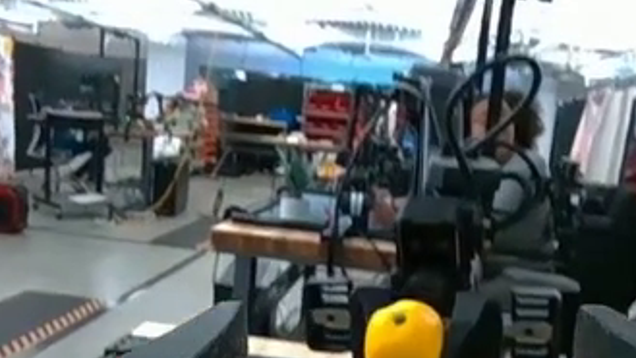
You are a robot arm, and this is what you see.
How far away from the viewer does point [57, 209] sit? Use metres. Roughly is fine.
Roughly 5.40 m.
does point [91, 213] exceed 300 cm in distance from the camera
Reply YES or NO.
YES.
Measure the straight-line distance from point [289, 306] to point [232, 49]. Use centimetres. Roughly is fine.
Roughly 374 cm.
